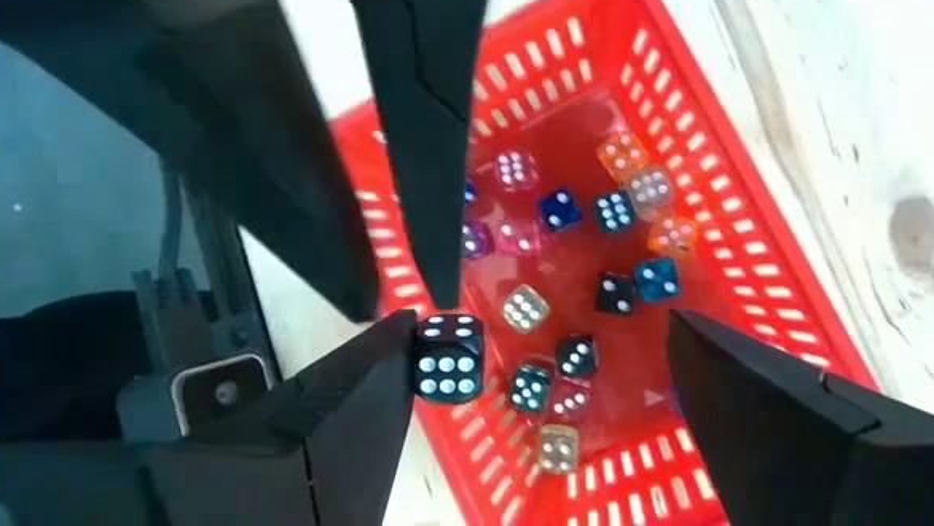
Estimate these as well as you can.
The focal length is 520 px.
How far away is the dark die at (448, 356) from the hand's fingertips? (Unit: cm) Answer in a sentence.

That's about 2.3cm.

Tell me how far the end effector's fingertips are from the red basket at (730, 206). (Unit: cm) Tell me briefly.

Estimated at 7.5cm.

